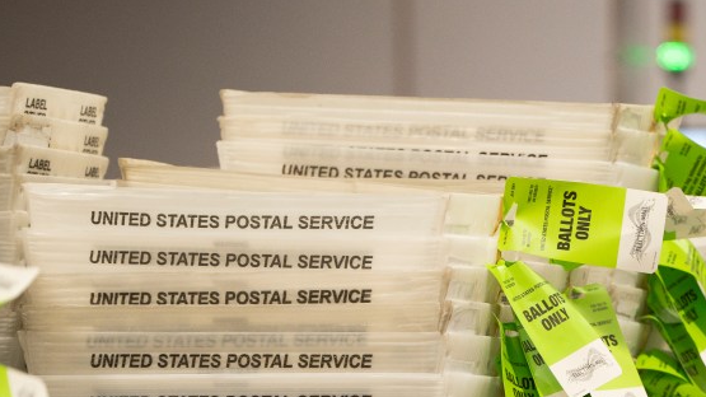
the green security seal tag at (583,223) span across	0.08 meters
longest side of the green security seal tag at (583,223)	0.16 meters
